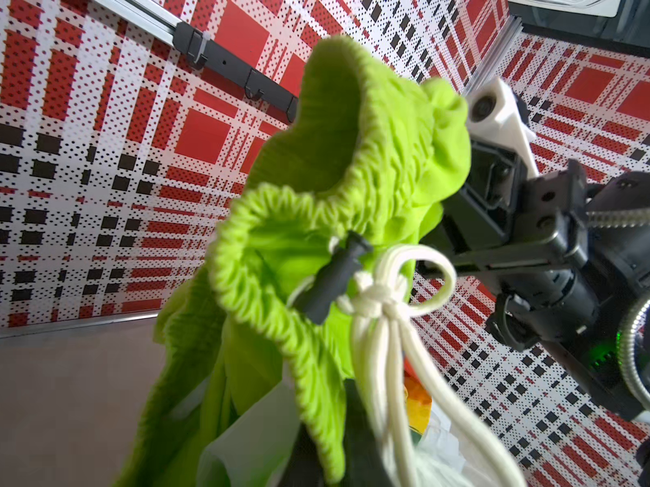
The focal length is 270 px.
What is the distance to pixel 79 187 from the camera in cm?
38.7

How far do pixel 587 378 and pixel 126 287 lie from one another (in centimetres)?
66.2

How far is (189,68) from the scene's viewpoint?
37.6 centimetres

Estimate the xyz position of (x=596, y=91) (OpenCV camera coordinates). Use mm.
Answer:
(672, -352, 648)

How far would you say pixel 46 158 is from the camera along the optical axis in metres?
0.348

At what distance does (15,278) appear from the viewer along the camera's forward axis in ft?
1.341

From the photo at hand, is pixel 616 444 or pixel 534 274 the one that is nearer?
pixel 534 274

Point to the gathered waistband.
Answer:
[276,235]

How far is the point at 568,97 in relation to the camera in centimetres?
68.2

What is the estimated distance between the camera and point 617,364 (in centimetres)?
18.5

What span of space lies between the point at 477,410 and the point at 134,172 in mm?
991

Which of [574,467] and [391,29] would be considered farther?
[574,467]

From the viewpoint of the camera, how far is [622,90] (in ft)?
2.034

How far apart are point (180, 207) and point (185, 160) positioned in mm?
88

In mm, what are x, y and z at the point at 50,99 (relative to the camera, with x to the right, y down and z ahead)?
(-311, -154, 318)

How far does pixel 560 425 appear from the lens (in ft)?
2.203

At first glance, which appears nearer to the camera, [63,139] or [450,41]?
[63,139]

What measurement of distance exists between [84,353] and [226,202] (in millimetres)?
314
